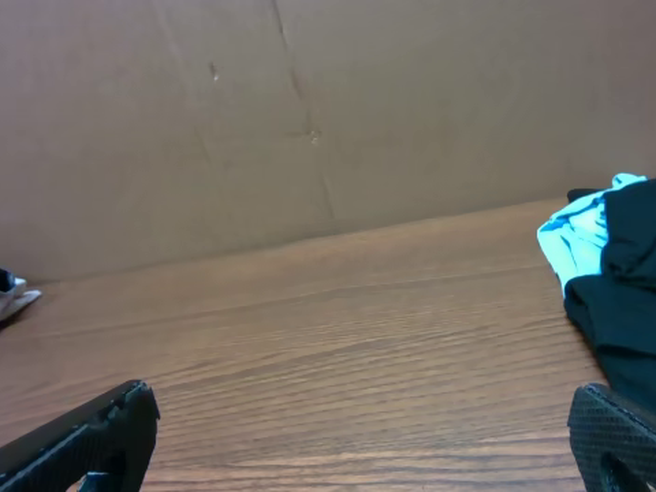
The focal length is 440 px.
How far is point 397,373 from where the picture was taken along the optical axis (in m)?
0.365

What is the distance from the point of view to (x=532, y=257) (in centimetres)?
46.7

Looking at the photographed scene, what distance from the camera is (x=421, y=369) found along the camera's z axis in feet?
1.183

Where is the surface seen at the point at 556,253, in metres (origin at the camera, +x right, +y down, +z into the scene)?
(0.245, 0.008, 0.453)

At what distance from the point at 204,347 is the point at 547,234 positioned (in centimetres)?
40.0

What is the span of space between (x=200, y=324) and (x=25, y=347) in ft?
0.773

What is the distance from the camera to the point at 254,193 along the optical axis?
2.134 feet

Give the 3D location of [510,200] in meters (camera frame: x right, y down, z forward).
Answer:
(0.261, -0.065, 0.612)

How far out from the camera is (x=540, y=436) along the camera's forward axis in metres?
0.277

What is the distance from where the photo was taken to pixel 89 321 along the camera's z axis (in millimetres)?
596

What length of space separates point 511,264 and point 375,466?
0.898ft

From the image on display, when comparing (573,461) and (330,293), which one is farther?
(330,293)

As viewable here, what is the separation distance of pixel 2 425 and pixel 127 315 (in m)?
0.173

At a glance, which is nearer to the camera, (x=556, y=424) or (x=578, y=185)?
(x=556, y=424)

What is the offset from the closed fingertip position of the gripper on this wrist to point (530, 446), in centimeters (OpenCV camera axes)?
(12.3, 9.4, 17.8)

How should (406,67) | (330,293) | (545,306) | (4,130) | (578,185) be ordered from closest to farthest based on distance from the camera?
(545,306)
(330,293)
(406,67)
(578,185)
(4,130)

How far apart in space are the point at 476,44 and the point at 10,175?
67.7cm

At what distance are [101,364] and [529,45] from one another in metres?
0.618

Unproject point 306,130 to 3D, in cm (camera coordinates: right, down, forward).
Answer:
(-2.7, -15.6, 60.2)

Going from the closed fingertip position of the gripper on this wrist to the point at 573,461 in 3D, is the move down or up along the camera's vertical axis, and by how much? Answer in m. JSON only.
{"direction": "down", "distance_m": 0.096}

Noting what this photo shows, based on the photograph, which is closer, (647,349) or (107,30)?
(647,349)

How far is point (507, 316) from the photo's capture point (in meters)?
0.392

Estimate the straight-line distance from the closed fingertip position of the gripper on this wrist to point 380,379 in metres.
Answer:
0.282

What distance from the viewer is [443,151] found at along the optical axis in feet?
1.945

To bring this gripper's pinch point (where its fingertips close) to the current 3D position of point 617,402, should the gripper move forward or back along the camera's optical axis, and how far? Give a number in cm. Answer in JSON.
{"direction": "back", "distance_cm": 1.9}

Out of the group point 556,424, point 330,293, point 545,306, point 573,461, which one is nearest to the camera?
point 573,461

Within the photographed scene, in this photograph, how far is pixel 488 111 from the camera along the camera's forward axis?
1.849 ft
